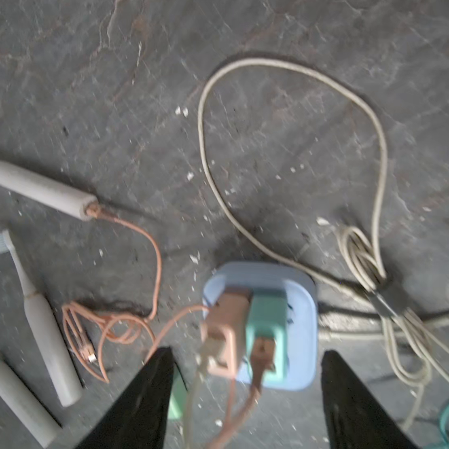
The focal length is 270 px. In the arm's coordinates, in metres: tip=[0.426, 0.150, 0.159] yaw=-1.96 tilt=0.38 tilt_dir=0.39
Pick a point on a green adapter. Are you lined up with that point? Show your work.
Green adapter: at (268, 313)
Going straight down, the gripper lands at: (297, 236)
Gap right in the image: about -0.012 m
Gap up in the image: about -0.035 m
Image right, in the arm's axes = (cos(yaw), sin(yaw)) = (cos(-1.96), sin(-1.96)) = (-0.379, -0.925)
Image up, in the arm's axes = (-sin(yaw), cos(yaw)) = (0.925, -0.379)
Move = gap right * image right + gap up * image up = -0.012 * (-0.379, -0.925) + (-0.035) * (0.925, -0.379) = (-0.028, 0.024) m
Goal = tip + move = (0.426, 0.150) + (-0.028, 0.024) = (0.398, 0.174) m
Length of the move = sqrt((-0.028)^2 + 0.024^2) = 0.037 m
Lined up (within 0.02 m)? 0.037 >= 0.02, so no
